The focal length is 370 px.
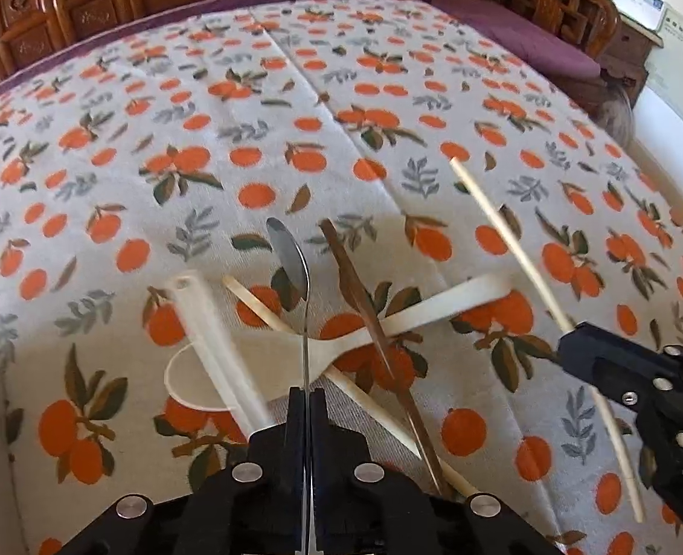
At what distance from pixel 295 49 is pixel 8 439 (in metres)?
0.394

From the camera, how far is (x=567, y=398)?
15.0cm

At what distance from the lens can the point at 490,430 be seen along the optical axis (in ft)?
0.461

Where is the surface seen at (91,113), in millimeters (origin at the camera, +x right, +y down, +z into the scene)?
(-223, -157, 259)

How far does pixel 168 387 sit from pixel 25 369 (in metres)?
0.091

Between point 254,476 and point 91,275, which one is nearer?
point 254,476

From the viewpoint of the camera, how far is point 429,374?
153 mm

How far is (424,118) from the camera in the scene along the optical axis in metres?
0.261

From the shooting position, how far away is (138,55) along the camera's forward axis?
0.331m

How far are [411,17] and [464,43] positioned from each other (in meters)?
0.099

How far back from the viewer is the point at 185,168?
0.702 ft

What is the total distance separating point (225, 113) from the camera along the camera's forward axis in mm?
251

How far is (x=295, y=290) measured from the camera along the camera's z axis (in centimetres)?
17.1

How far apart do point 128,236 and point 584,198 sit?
308 millimetres

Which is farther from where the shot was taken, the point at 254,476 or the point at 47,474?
the point at 47,474

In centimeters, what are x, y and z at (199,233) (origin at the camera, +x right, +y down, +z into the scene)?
(-7.5, -2.4, 18.6)

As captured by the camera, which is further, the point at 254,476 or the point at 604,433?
the point at 604,433

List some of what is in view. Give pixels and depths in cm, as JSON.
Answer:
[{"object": "dark brown chopstick", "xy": [368, 312], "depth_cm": 16.1}, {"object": "metal spoon", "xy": [292, 264], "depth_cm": 17.8}]
